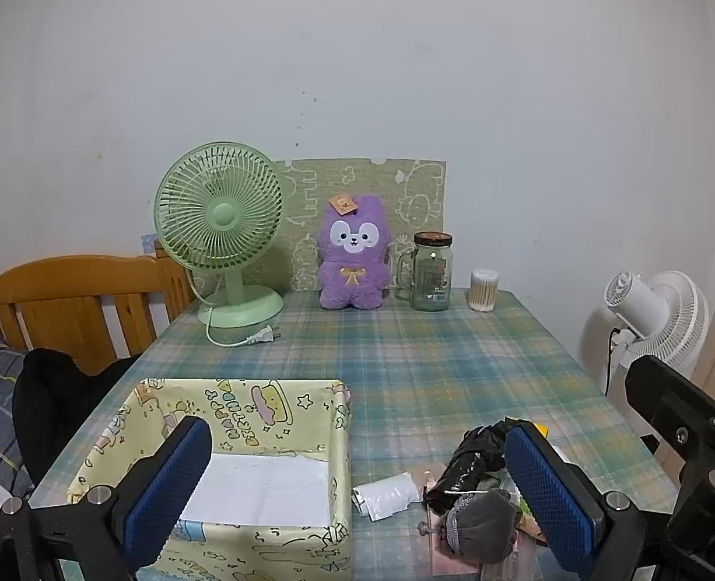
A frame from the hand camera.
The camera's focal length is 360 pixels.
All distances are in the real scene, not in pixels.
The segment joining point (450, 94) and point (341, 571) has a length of 77.1 cm.
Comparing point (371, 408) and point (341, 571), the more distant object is point (371, 408).
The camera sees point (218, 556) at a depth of 16.8 cm.
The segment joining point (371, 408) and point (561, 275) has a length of 63.1 cm.
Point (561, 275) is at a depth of 77.6 cm.
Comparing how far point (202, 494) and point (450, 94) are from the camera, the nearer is point (202, 494).
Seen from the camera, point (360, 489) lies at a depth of 27.1 cm.
